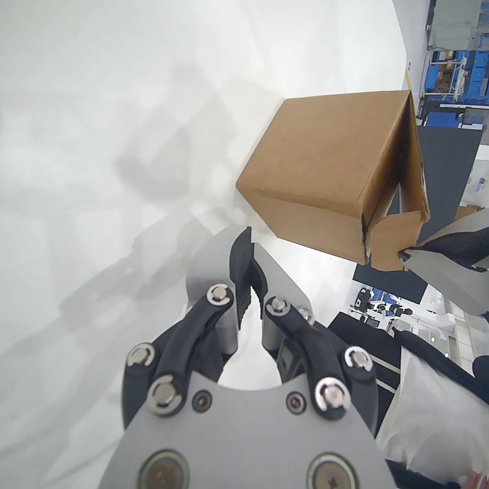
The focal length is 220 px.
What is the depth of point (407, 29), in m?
2.785
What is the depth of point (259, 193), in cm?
13.8
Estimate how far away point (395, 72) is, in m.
0.371
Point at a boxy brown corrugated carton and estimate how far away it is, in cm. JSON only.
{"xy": [329, 163], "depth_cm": 12.0}
